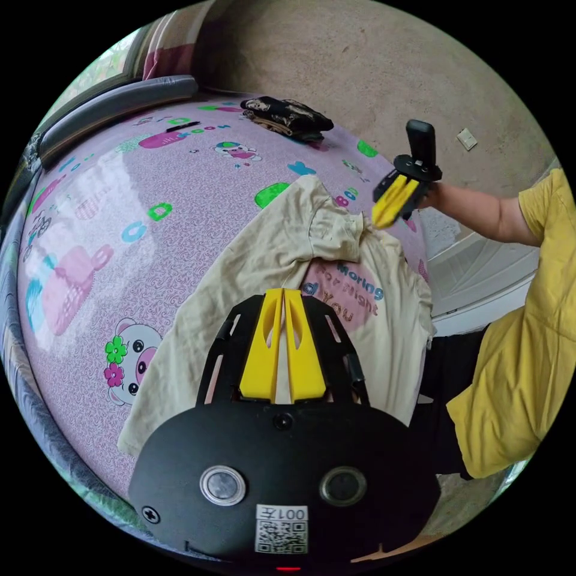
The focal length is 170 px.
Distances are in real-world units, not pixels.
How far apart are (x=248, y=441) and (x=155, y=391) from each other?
0.694 ft

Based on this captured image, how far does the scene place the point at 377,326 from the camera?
31.6 centimetres

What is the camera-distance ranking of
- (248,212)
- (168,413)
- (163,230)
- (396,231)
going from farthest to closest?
(396,231), (248,212), (163,230), (168,413)

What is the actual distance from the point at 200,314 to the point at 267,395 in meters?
0.18

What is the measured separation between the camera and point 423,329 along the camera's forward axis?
1.220 feet

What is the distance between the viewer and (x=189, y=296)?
0.22m

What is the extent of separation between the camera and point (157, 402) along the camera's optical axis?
5.83 inches

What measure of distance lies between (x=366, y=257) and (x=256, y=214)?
0.896 feet

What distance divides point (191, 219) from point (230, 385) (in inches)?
12.17

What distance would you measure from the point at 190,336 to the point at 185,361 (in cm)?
3.3

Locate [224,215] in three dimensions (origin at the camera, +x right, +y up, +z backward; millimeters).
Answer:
(-126, 149, -291)

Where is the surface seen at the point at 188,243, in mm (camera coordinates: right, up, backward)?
(-171, 84, -247)

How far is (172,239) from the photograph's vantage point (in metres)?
0.24

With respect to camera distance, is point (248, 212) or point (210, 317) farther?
point (248, 212)

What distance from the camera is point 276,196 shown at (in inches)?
14.14

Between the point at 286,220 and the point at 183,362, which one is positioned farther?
the point at 286,220

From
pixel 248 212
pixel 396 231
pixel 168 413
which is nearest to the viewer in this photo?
pixel 168 413

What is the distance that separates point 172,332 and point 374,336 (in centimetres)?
34.8

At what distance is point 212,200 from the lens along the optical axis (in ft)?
0.97

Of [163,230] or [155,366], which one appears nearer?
[155,366]

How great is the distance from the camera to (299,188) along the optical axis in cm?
38.3

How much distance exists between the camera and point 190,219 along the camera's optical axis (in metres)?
0.26

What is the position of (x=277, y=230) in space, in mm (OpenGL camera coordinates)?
(-23, 120, -307)
